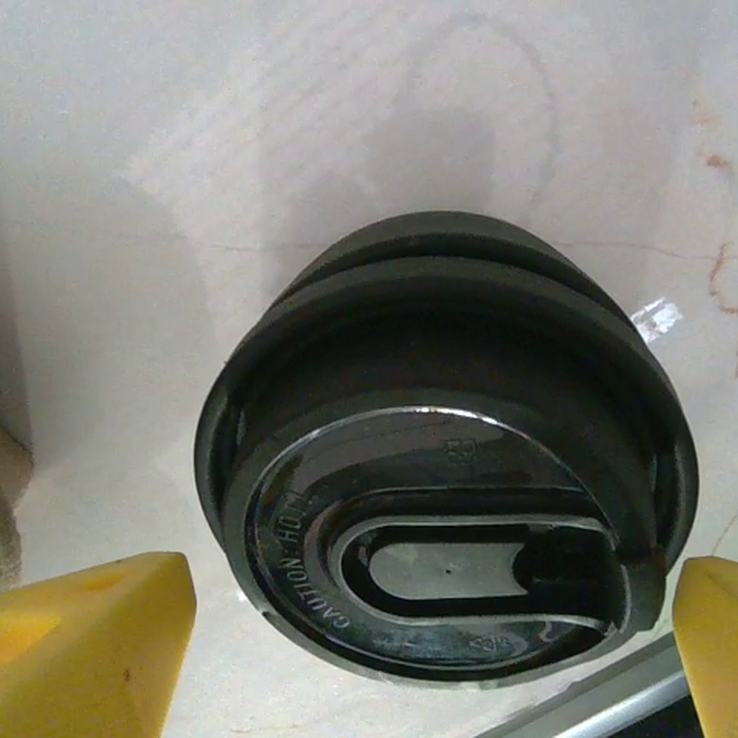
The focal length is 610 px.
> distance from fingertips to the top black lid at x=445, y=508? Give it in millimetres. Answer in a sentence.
The top black lid at x=445, y=508 sits 13 millimetres from the gripper's fingertips.
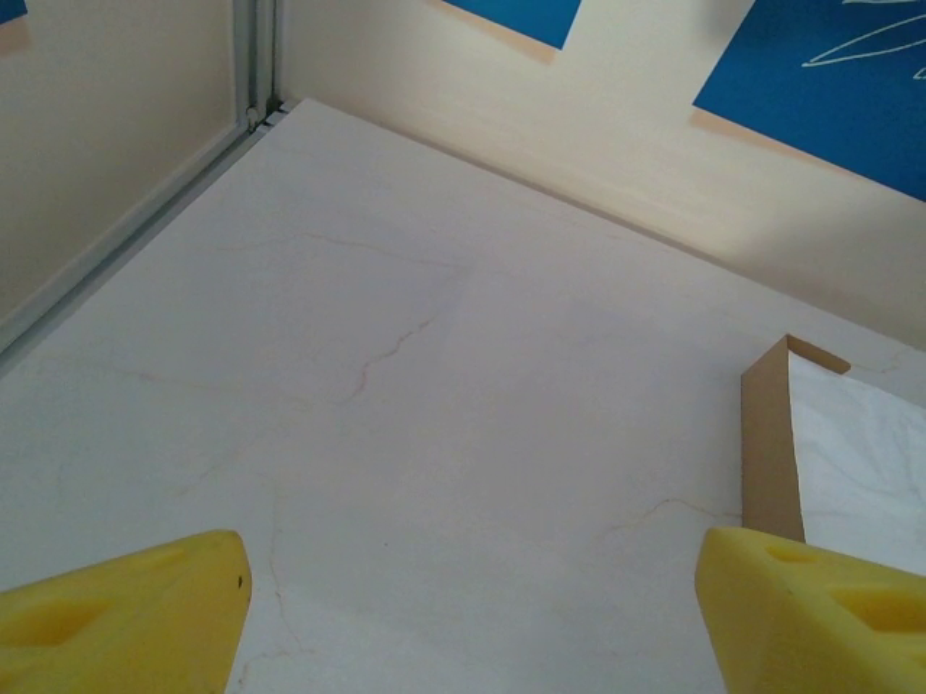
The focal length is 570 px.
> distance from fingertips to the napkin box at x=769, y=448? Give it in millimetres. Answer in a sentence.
The napkin box at x=769, y=448 sits 376 millimetres from the gripper's fingertips.
